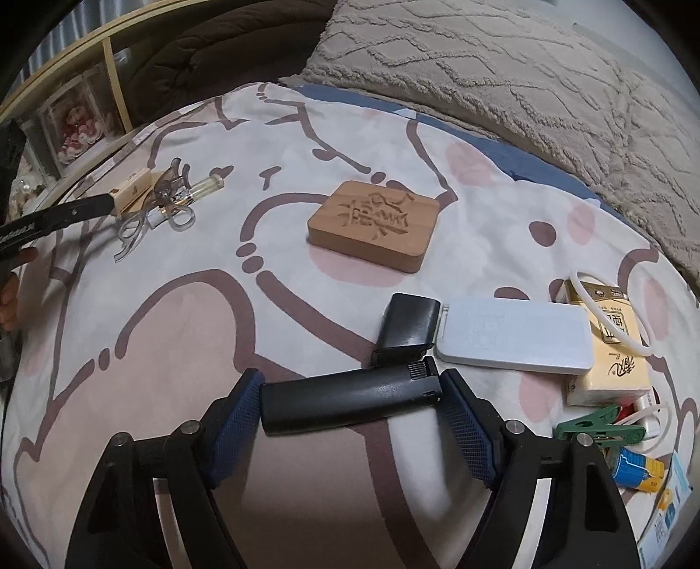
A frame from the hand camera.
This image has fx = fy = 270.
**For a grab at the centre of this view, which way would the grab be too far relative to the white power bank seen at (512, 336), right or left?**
Left

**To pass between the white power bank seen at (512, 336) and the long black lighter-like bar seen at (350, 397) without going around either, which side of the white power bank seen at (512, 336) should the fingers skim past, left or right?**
Left

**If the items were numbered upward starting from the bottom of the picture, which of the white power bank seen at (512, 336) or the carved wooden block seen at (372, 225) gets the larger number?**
The carved wooden block

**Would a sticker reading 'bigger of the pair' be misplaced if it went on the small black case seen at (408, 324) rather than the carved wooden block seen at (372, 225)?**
Yes

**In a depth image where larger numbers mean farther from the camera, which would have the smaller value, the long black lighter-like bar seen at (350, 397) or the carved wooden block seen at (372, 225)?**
The long black lighter-like bar

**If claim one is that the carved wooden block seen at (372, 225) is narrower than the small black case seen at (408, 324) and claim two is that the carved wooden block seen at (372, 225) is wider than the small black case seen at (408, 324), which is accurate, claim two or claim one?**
Claim two

